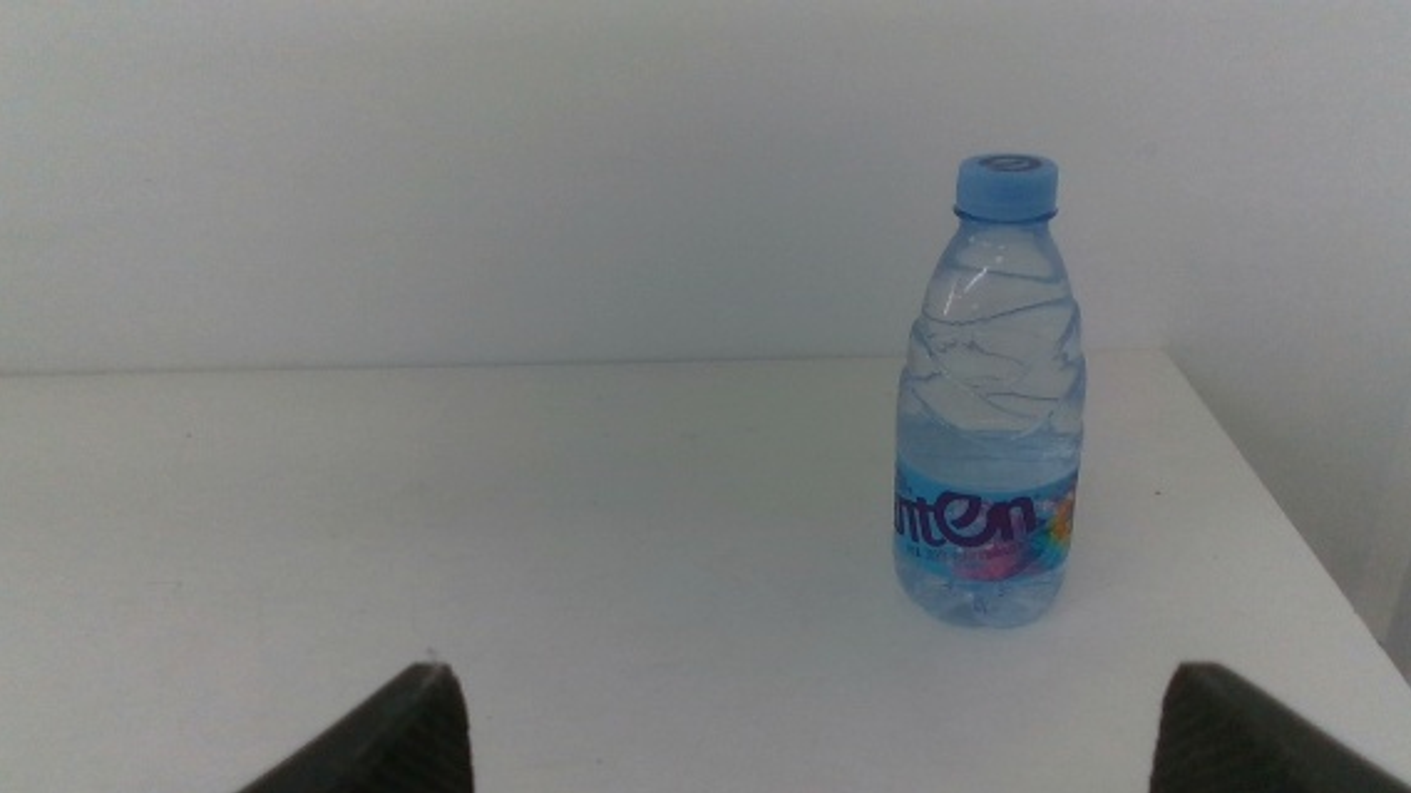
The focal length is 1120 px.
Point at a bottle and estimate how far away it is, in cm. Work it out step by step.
Position in the image: (992, 371)
Endpoints: (985, 625), (996, 156)
Apparent size = √((996 − 985)² + (625 − 156)²) = 469 px
Real size ≈ 16.6 cm
Depth = focal length × real size ÷ apparent size = 1120 × 16.6 ÷ 469 = 39.6 cm
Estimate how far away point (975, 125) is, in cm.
57.5
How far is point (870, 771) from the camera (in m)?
0.351
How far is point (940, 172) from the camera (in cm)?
58.9
